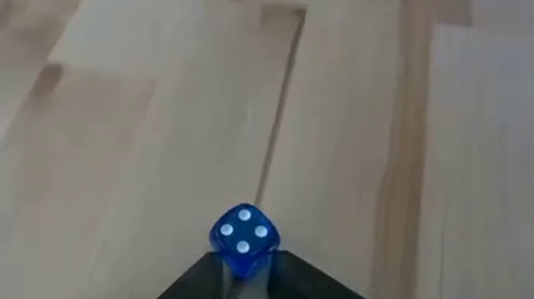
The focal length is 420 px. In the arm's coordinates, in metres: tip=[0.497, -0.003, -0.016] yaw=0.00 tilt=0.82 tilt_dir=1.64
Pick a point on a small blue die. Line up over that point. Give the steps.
Small blue die: pixel (245, 240)
Spot straight below the gripper: (251, 266)
Error right in the image ~ -0.002 m
Error up in the image ~ 0.005 m
Image right, in the arm's axes = (cos(yaw), sin(yaw)) = (cos(0.00), sin(0.00)) = (1.000, 0.000)
Image up, in the arm's axes = (-sin(yaw), cos(yaw)) = (0.000, 1.000)
Move = error right * image right + error up * image up = -0.002 * (1.000, 0.000) + 0.005 * (0.000, 1.000) = (-0.002, 0.005) m
Goal = tip + move = (0.497, -0.003) + (-0.002, 0.005) = (0.495, 0.002) m
Length of the move = sqrt((-0.002)**2 + 0.005**2) = 0.005 m
Lined up to begin with (within 0.02 m)? 0.005 < 0.02, so yes
